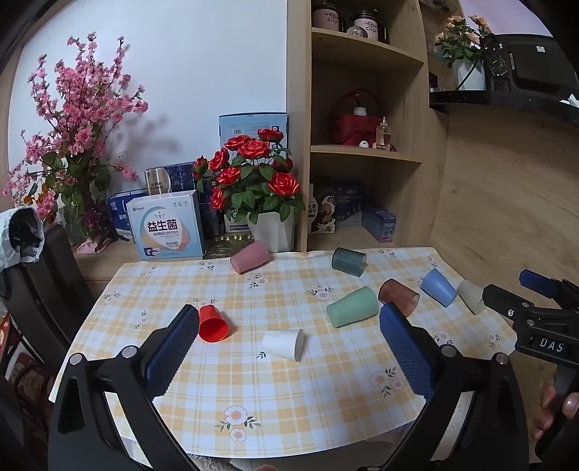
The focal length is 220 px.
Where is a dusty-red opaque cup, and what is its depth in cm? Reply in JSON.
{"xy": [214, 329], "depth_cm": 44.2}
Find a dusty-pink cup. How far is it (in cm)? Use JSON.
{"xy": [256, 254], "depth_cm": 65.4}
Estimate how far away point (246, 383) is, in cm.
33.9
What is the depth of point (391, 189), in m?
0.86
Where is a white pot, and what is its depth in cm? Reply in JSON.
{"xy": [274, 233], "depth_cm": 69.6}
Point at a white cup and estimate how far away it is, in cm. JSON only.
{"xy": [286, 344], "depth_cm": 36.6}
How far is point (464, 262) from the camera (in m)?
0.60
